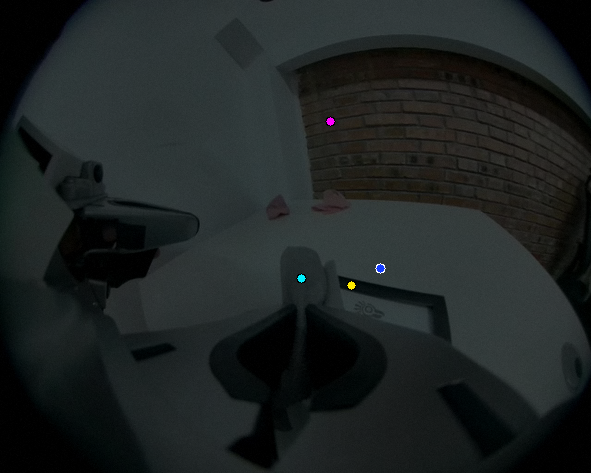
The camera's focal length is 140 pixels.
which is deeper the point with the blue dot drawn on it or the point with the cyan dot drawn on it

The point with the blue dot drawn on it.

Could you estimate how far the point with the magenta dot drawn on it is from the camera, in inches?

21.3 inches.

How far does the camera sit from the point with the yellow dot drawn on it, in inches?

5.5 inches.

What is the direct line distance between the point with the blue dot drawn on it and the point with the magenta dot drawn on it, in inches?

27.6 inches.

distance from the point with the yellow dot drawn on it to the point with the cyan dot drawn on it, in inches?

2.5 inches.

